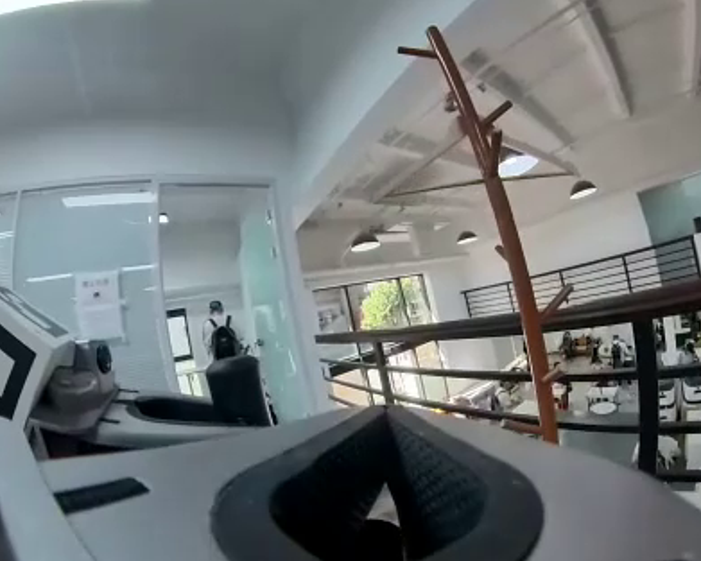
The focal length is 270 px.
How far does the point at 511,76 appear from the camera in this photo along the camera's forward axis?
2.789 metres

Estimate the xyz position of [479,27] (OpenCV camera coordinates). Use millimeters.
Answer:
(524, -1103, 823)

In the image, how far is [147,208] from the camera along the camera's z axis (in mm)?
1872

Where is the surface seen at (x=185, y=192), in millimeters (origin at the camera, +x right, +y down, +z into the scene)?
(-1429, -737, 2126)

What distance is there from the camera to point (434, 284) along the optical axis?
701.3cm

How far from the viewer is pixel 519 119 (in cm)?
359.4

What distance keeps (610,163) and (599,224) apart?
1341mm

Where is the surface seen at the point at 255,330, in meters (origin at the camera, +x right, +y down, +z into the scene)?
(-1.097, 0.575, 3.065)

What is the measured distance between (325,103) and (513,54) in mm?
2768

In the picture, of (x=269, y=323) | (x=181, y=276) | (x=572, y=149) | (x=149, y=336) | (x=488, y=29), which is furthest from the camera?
(x=572, y=149)

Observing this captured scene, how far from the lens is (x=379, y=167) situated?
13.949 ft

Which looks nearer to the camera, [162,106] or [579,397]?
[162,106]

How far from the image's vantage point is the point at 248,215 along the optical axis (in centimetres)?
288.1

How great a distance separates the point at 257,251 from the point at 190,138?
1221 mm

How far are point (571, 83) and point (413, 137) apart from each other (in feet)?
8.982

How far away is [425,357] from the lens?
6.937 m

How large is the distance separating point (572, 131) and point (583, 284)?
11.017 feet

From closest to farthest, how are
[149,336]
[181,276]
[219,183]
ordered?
[149,336]
[219,183]
[181,276]

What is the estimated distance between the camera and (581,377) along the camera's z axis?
67.8cm

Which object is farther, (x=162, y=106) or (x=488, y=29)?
(x=162, y=106)

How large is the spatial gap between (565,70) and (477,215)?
4.252 m

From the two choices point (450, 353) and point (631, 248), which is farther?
point (450, 353)

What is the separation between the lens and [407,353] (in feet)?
22.228
